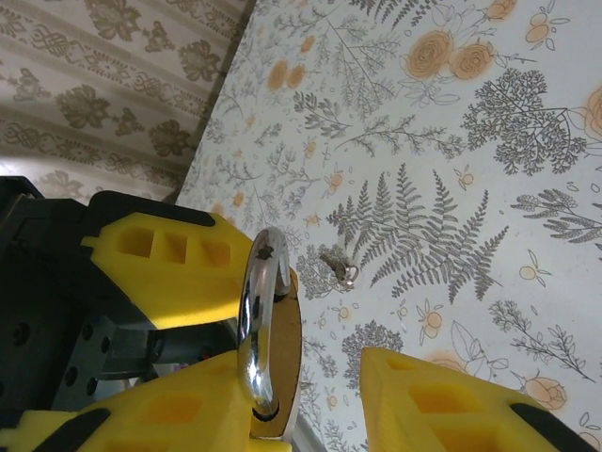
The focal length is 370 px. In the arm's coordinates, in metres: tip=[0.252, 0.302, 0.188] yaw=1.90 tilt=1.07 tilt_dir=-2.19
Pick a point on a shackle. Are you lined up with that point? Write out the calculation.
Shackle: pixel (256, 330)
Spot straight below the gripper: (530, 358)
Gap right in the picture ≈ 0.011 m (as if seen from straight overhead; perspective puts the point's pixel left of the landing spot)
Gap up in the picture ≈ 0.007 m
Picture right, in the arm's axes = (cos(yaw), sin(yaw)) = (cos(1.90), sin(1.90)) = (-0.323, 0.946)
Picture up, in the arm's axes = (-sin(yaw), cos(yaw)) = (-0.946, -0.323)
Move = gap right × picture right + gap up × picture up = 0.011 × (-0.323, 0.946) + 0.007 × (-0.946, -0.323) = (-0.010, 0.008) m
Goal = tip + move = (0.252, 0.302) + (-0.010, 0.008) = (0.242, 0.310) m
Distance to move = √((-0.010)² + 0.008²) = 0.013 m
Lined up (within 0.02 m)? 0.013 < 0.02, so yes
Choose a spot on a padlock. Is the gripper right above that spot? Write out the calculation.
Padlock: pixel (339, 268)
Spot straight below the gripper: (530, 358)
Gap right in the picture ≈ -0.134 m
Gap up in the picture ≈ 0.075 m
Picture right, in the arm's axes = (cos(yaw), sin(yaw)) = (cos(1.90), sin(1.90)) = (-0.323, 0.946)
Picture up, in the arm's axes = (-sin(yaw), cos(yaw)) = (-0.946, -0.323)
Move = gap right × picture right + gap up × picture up = -0.134 × (-0.323, 0.946) + 0.075 × (-0.946, -0.323) = (-0.028, -0.151) m
Goal = tip + move = (0.252, 0.302) + (-0.028, -0.151) = (0.224, 0.151) m
Distance to move = √((-0.028)² + (-0.151)²) = 0.154 m
Lined up (within 0.02 m)? 0.154 ≥ 0.02, so no
